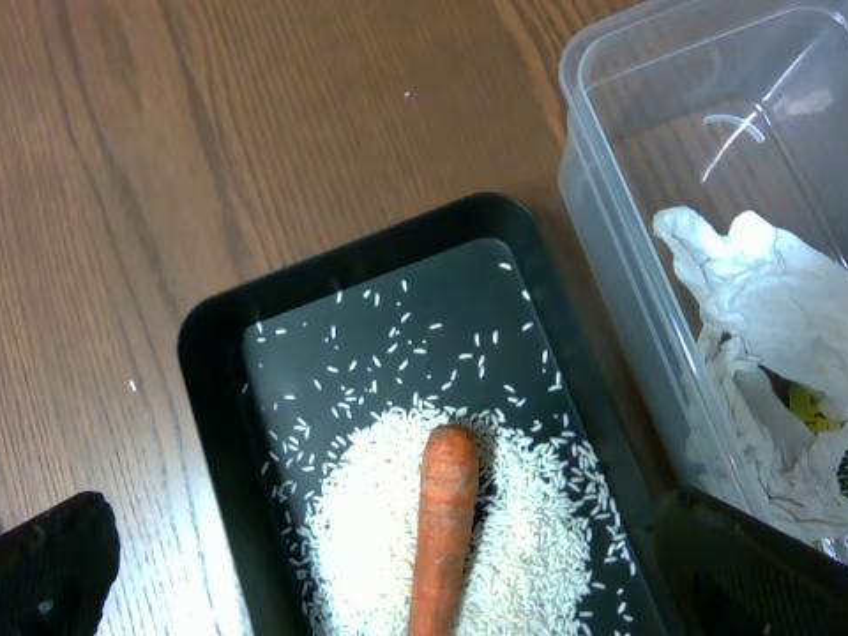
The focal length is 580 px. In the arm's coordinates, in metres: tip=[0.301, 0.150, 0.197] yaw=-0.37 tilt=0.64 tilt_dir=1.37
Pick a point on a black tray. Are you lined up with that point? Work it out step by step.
Black tray: pixel (248, 364)
Where the gripper would land if it went straight down: (425, 455)
Error right in the picture ≈ -0.099 m
Error up in the picture ≈ 0.046 m
Picture right, in the arm's axes = (cos(yaw), sin(yaw)) = (cos(-0.37), sin(-0.37)) = (0.932, -0.362)
Picture up, in the arm's axes = (-sin(yaw), cos(yaw)) = (0.362, 0.932)
Move = error right × picture right + error up × picture up = -0.099 × (0.932, -0.362) + 0.046 × (0.362, 0.932) = (-0.076, 0.079) m
Goal = tip + move = (0.301, 0.150) + (-0.076, 0.079) = (0.225, 0.229) m
Distance to move = √((-0.076)² + 0.079²) = 0.110 m
Lined up (within 0.02 m)? 0.110 ≥ 0.02, so no
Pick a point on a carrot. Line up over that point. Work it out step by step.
Carrot: pixel (449, 486)
Where the gripper would land if it went straight down: (425, 455)
Error right in the picture ≈ 0.011 m
Error up in the picture ≈ -0.014 m
Picture right, in the arm's axes = (cos(yaw), sin(yaw)) = (cos(-0.37), sin(-0.37)) = (0.932, -0.362)
Picture up, in the arm's axes = (-sin(yaw), cos(yaw)) = (0.362, 0.932)
Move = error right × picture right + error up × picture up = 0.011 × (0.932, -0.362) + (-0.014) × (0.362, 0.932) = (0.005, -0.017) m
Goal = tip + move = (0.301, 0.150) + (0.005, -0.017) = (0.306, 0.133) m
Distance to move = √(0.005² + (-0.017)²) = 0.018 m
Lined up before the move (within 0.02 m)? 0.018 < 0.02, so yes
